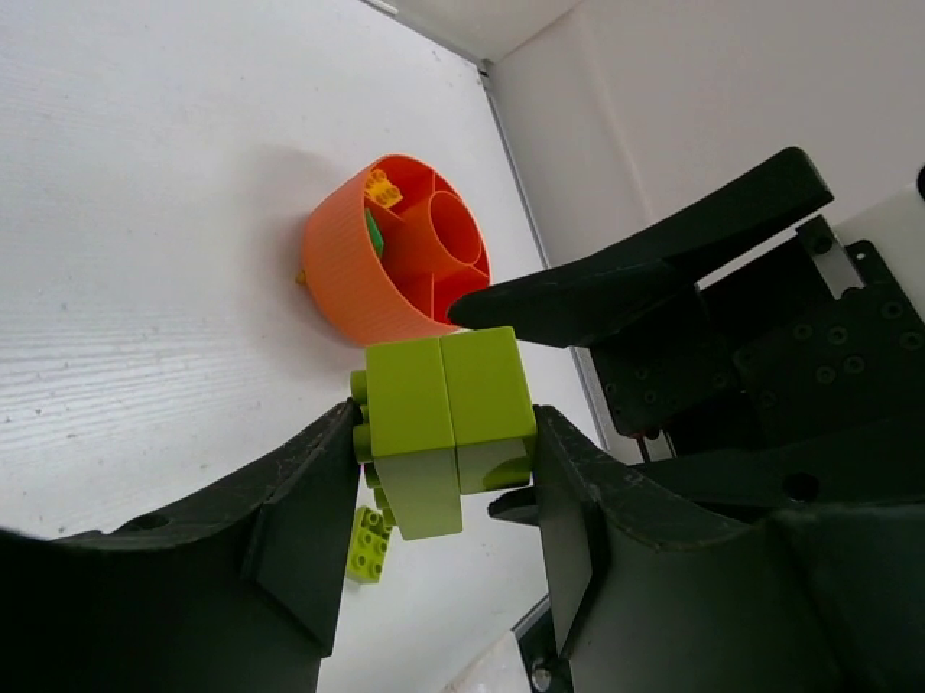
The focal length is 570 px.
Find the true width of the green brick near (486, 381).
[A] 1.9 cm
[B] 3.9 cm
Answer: [A]
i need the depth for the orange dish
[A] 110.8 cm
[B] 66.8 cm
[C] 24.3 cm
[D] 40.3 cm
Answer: [D]
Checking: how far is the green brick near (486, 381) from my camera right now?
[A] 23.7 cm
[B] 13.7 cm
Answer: [B]
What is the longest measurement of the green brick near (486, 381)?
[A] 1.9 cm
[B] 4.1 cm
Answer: [B]
